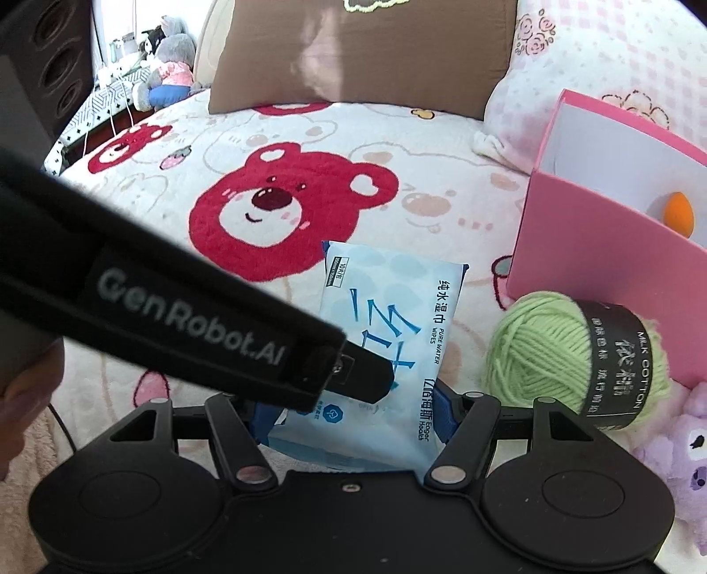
[INFO] camera depth of the point at (125, 154): 54.8 cm.
[INFO] estimated 3D distance, the point at (438, 59) to the point at (257, 338): 49.7 cm.
[INFO] viewer distance to the point at (257, 338): 5.6 cm.
[INFO] depth gap the point at (175, 90) vs the point at (449, 242): 62.4 cm.
[INFO] farther from lens, the point at (438, 59) or the point at (482, 286): The point at (438, 59).
[INFO] the point at (415, 236) z distance from camera: 28.1 cm.
